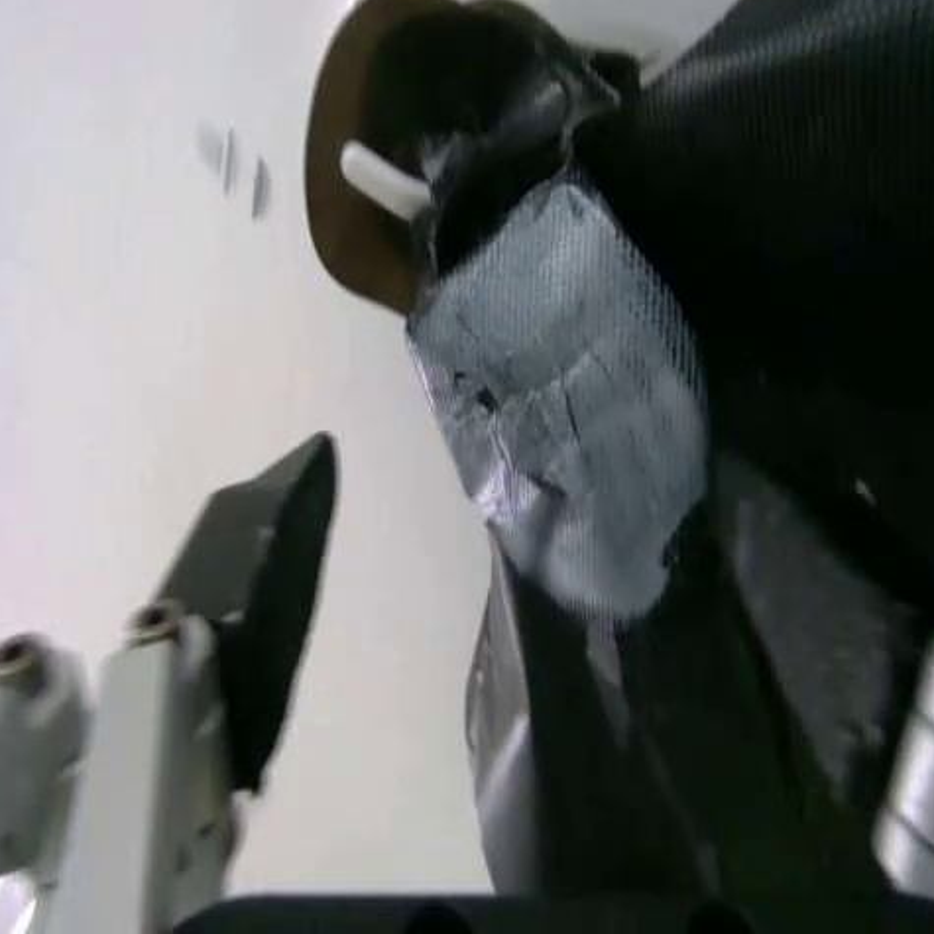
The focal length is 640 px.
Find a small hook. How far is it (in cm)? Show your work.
Location: (384, 181)
Endpoints: (341, 158), (423, 208)
Span in pixels = √((423 - 341)² + (208 - 158)²) = 96 px
Physical span ≈ 2.0 cm
Distance from the camera = focal length · physical span / span in pixels = 640 · 2.0 / 96 = 13.3 cm
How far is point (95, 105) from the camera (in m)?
0.242
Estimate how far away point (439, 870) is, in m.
0.355
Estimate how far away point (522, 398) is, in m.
0.129
